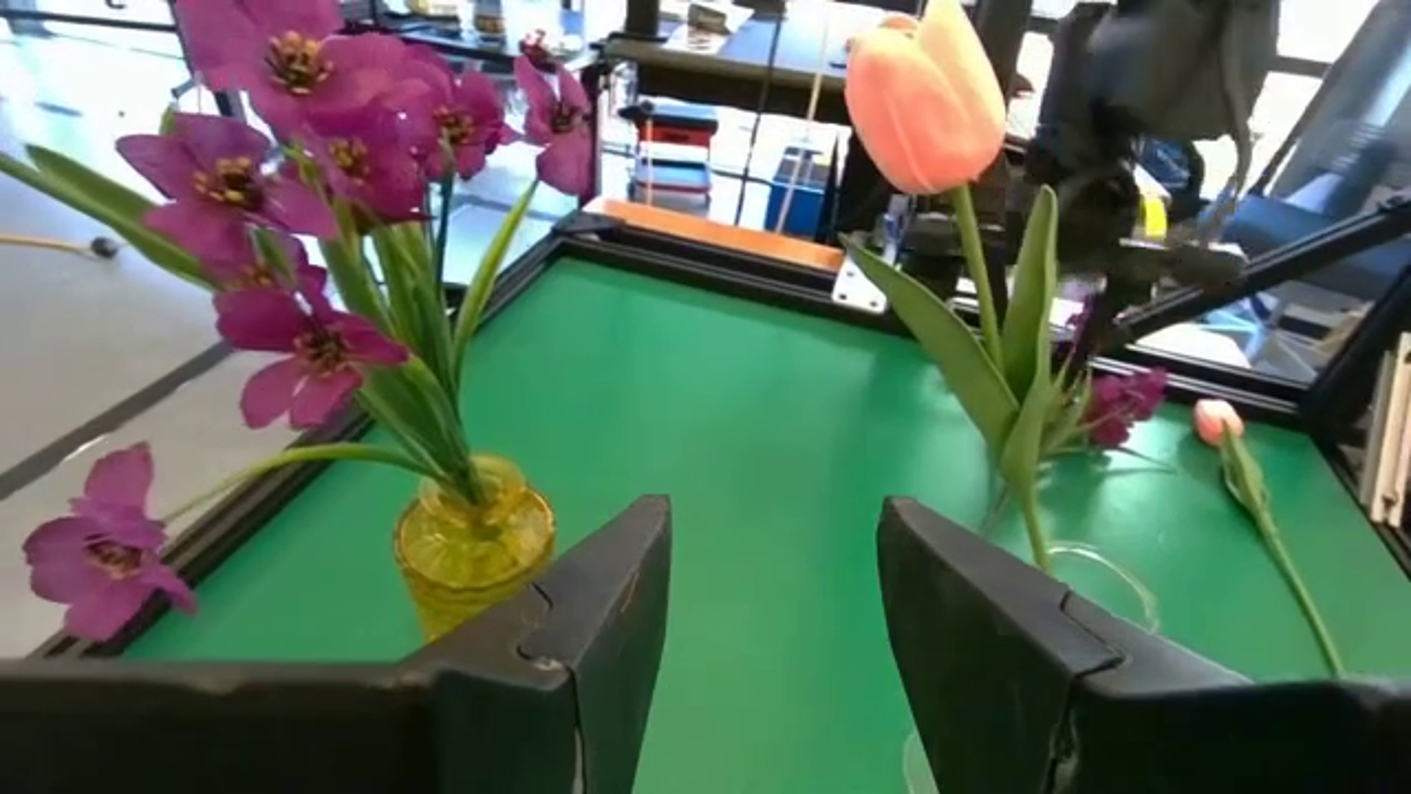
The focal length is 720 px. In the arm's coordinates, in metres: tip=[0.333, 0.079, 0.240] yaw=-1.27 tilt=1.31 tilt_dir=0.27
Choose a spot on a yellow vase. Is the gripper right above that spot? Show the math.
Yellow vase: pixel (468, 541)
Going straight down, the gripper lands: below the picture
Gap right in the picture ≈ -0.101 m
Gap up in the picture ≈ 0.143 m
Picture right, in the arm's axes = (cos(yaw), sin(yaw)) = (cos(-1.27), sin(-1.27)) = (0.296, -0.955)
Picture up, in the arm's axes = (-sin(yaw), cos(yaw)) = (0.955, 0.296)
Move = gap right · picture right + gap up · picture up = -0.101 · (0.296, -0.955) + 0.143 · (0.955, 0.296) = (0.107, 0.139) m
Goal = tip + move = (0.333, 0.079) + (0.107, 0.139) = (0.440, 0.218) m
Distance to move = √(0.107² + 0.139²) = 0.175 m
Lined up (within 0.02 m)? 0.175 ≥ 0.02, so no
